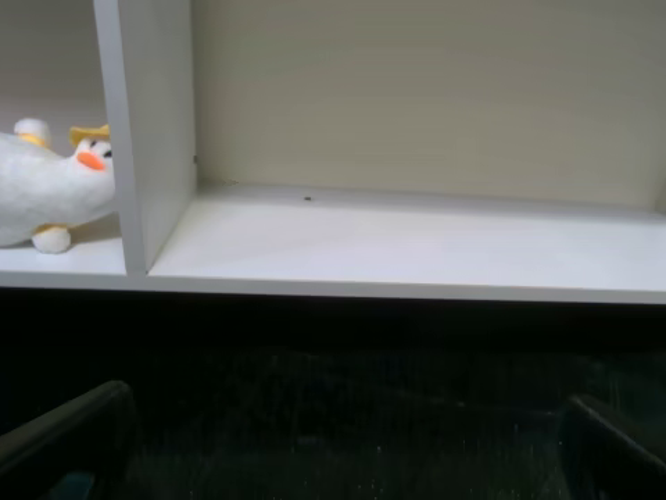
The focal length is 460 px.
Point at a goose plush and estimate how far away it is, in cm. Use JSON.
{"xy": [20, 193], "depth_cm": 28.8}
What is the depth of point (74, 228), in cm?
34.6
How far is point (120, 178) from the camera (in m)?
0.280
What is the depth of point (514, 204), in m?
0.500
